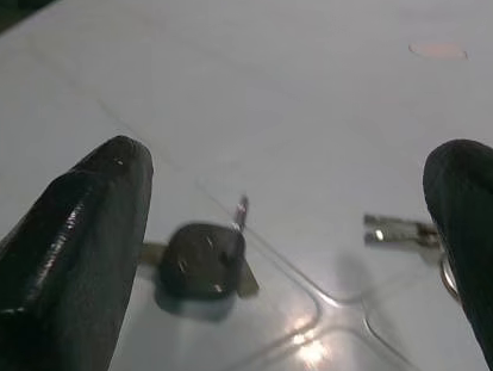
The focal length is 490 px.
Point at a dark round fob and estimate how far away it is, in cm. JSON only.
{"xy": [203, 259], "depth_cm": 19.2}
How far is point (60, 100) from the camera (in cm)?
33.1
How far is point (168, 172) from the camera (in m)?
0.265
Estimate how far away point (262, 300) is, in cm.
19.4
